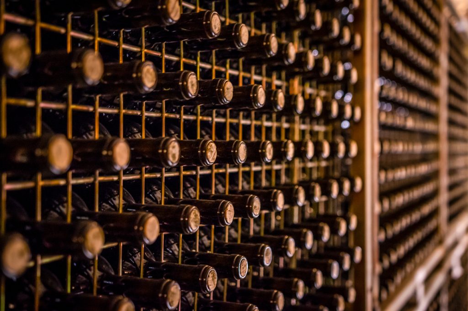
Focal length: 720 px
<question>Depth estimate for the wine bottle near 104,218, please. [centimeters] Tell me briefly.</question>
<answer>About 71.8 centimeters.</answer>
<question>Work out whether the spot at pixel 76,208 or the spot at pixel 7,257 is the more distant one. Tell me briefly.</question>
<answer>The spot at pixel 76,208.</answer>
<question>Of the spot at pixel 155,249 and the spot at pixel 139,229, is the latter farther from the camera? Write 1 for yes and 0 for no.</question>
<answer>0</answer>
